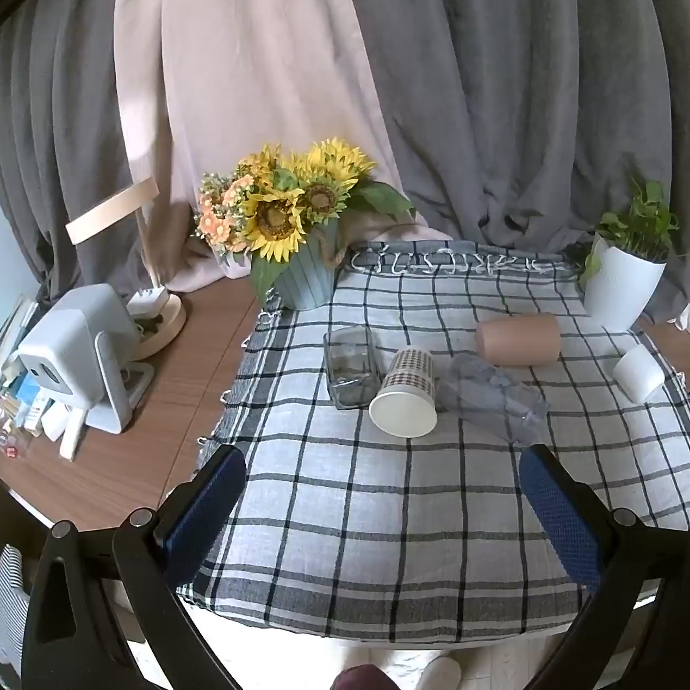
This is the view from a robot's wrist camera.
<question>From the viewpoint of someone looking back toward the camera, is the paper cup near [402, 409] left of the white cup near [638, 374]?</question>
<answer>no</answer>
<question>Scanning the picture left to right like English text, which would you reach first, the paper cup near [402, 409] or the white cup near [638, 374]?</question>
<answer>the paper cup</answer>
